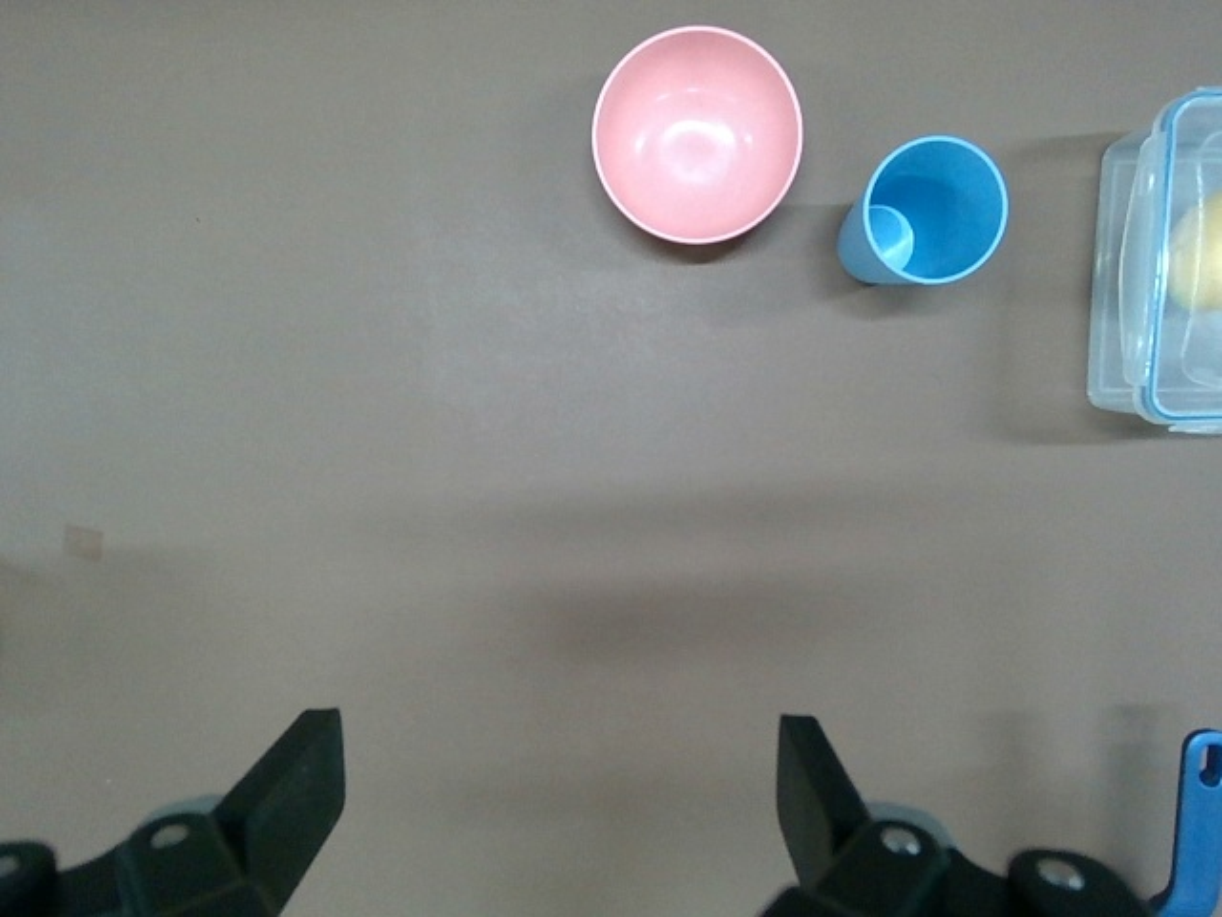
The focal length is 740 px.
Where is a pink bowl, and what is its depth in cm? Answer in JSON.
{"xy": [697, 115], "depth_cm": 50.8}
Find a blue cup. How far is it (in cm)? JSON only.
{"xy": [927, 220], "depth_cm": 50.1}
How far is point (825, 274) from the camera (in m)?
0.53
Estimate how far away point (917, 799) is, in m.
0.57
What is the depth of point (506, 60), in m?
0.52
